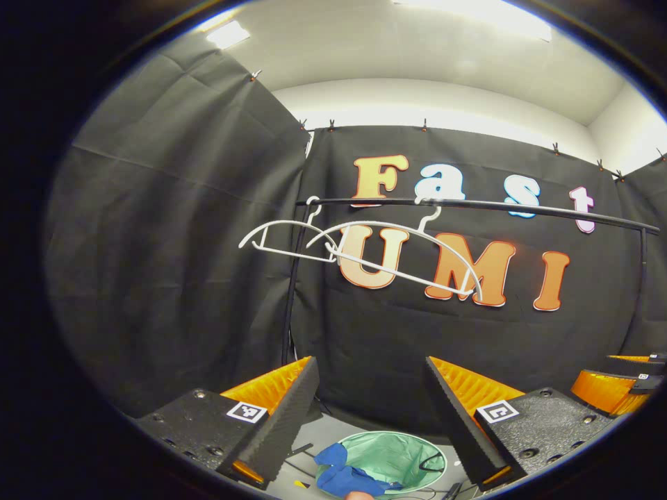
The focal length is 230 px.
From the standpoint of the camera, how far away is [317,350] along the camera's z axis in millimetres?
1112

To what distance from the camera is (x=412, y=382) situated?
80.4 centimetres

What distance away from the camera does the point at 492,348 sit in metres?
0.66

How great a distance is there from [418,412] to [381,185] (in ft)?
4.27

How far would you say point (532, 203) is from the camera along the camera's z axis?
0.66 meters

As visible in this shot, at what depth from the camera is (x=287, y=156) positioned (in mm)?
1057

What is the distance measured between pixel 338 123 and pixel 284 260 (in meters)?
1.00

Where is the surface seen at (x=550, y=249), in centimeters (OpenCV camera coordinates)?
(87.2, -0.6, 57.8)

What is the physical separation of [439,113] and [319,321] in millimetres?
1521

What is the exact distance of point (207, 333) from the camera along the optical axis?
2.201ft

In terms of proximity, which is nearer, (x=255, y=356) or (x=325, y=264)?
(x=255, y=356)

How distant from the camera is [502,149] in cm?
74.5

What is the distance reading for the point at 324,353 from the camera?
1.08 metres

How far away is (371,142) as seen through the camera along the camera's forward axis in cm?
103.1

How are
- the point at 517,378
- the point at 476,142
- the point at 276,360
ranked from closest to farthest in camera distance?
the point at 517,378 → the point at 476,142 → the point at 276,360

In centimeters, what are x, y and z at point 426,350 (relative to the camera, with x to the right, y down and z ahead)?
(37.4, 48.8, 78.9)

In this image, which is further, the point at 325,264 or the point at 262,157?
the point at 325,264

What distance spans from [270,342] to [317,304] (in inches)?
13.22

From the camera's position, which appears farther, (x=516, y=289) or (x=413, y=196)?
(x=413, y=196)

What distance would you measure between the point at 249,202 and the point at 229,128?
37.1 centimetres

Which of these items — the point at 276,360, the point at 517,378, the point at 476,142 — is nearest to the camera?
the point at 517,378

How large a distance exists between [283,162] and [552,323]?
1531mm

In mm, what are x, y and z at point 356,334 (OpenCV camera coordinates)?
(94, 451, 973)
